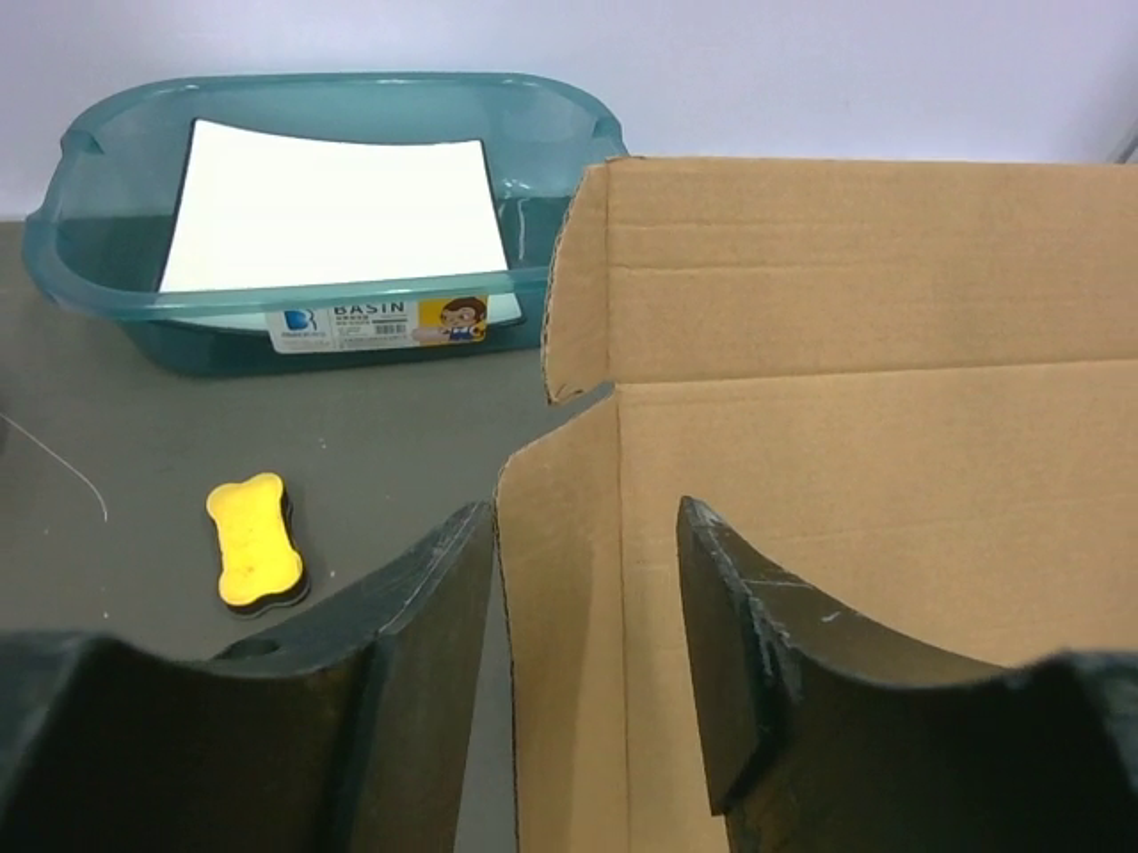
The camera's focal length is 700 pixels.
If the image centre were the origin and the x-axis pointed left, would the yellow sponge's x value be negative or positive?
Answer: positive
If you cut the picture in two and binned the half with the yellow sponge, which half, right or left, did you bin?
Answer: left
